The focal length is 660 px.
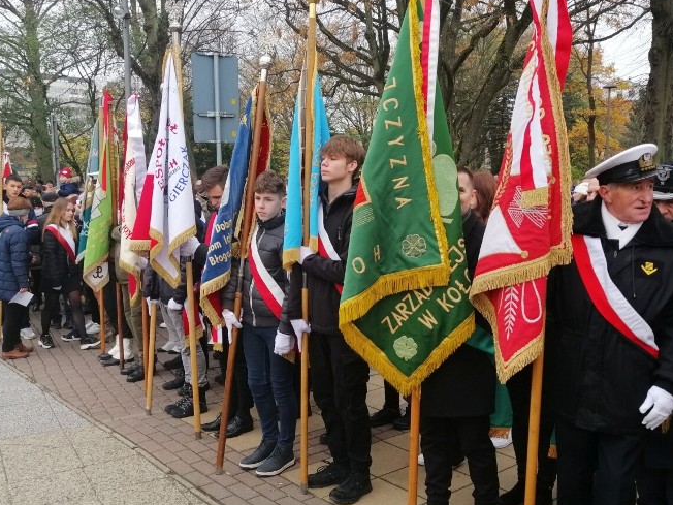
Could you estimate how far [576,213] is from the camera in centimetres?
321

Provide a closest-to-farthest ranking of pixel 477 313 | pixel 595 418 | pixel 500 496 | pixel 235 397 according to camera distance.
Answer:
1. pixel 595 418
2. pixel 477 313
3. pixel 500 496
4. pixel 235 397

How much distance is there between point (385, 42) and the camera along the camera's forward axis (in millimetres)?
13927

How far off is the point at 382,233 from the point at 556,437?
53.8 inches

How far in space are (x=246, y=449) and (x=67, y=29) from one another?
17.8 m

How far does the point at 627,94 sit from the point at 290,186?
43.5 meters

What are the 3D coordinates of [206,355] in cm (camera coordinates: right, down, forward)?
(-138, 110, 696)

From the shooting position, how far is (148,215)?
5629 mm

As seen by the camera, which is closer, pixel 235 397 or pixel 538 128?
pixel 538 128

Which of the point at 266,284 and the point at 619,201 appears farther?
the point at 266,284

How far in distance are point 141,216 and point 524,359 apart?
371 centimetres

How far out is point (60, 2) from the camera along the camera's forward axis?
20231 mm

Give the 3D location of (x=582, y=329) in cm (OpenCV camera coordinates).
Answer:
(115, 36, 308)

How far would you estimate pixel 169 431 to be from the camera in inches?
220

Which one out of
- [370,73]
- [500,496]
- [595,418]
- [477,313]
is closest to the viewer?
[595,418]

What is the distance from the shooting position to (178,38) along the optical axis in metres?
5.32

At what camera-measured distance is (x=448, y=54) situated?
1127 cm

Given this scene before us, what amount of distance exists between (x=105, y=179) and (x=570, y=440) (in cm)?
593

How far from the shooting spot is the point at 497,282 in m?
3.16

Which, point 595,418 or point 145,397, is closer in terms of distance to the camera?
point 595,418

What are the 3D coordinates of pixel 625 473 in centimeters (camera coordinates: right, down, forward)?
(132, 101, 300)

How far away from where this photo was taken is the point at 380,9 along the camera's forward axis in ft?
44.1

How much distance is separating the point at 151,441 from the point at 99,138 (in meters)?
4.02
